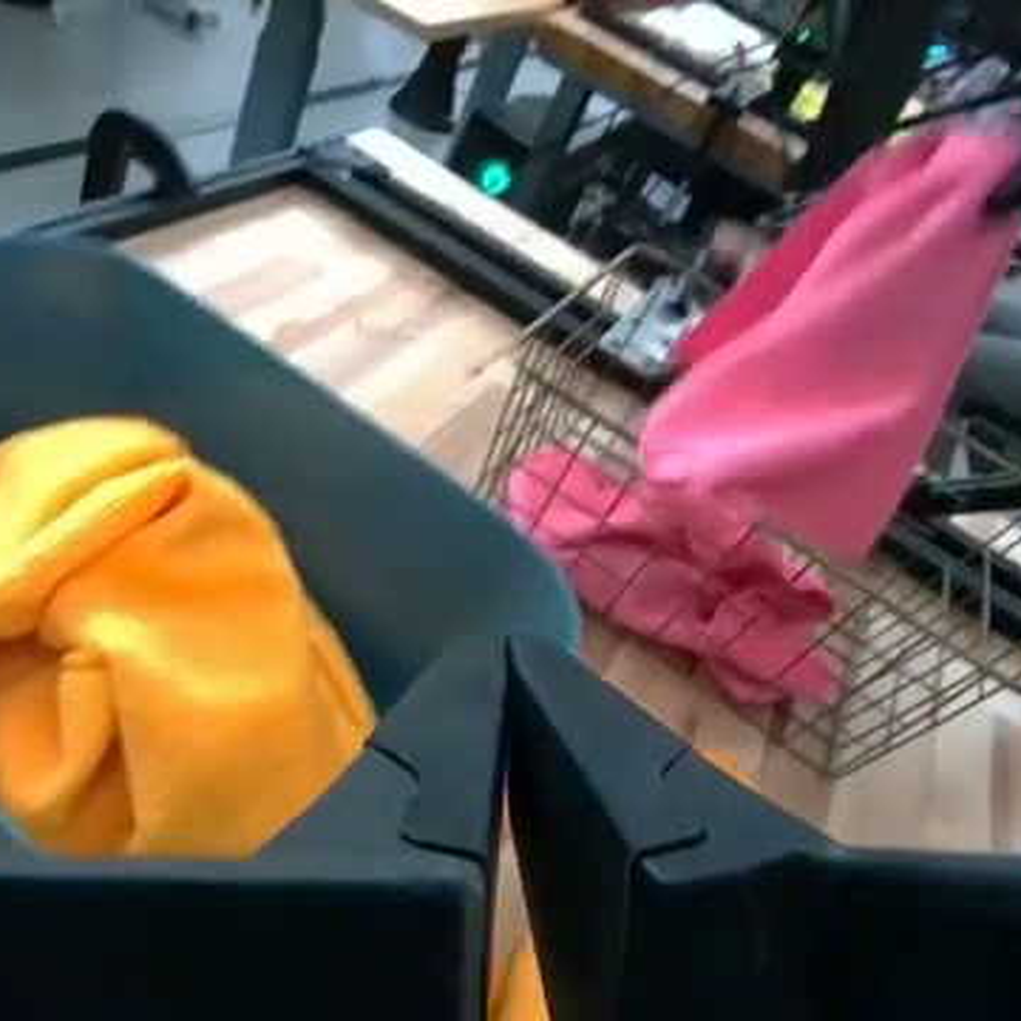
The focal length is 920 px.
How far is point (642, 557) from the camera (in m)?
0.497
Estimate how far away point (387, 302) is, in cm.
67.7
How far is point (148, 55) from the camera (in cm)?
315.7
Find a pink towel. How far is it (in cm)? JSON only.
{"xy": [693, 579], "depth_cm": 49.4}
